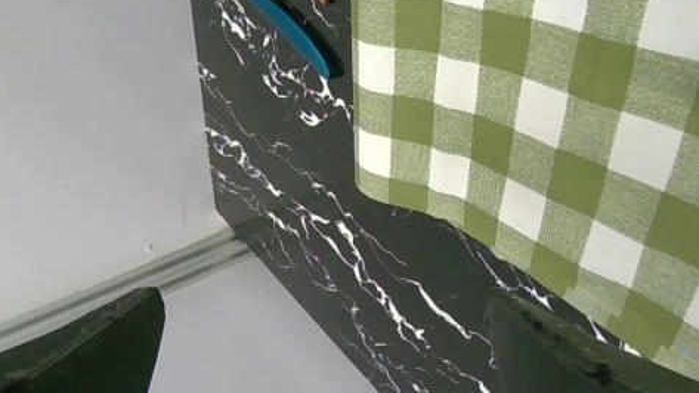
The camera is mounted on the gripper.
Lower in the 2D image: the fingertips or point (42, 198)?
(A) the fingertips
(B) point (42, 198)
A

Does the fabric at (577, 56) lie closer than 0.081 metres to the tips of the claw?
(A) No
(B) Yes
A

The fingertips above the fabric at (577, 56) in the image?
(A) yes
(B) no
B

